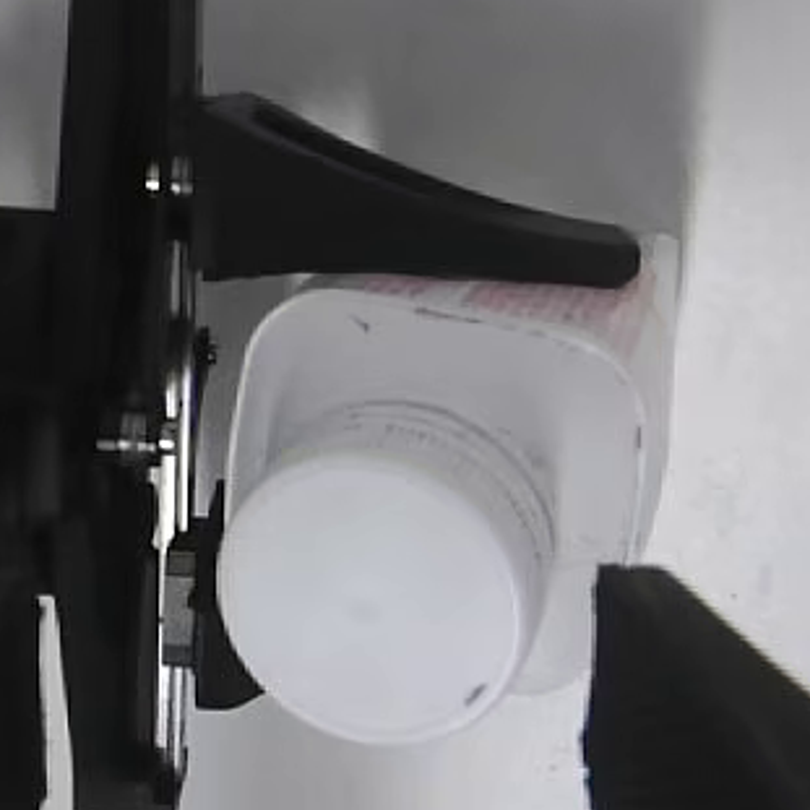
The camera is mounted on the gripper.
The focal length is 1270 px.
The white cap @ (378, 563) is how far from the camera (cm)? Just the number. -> 15.2
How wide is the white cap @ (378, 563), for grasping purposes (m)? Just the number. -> 0.038
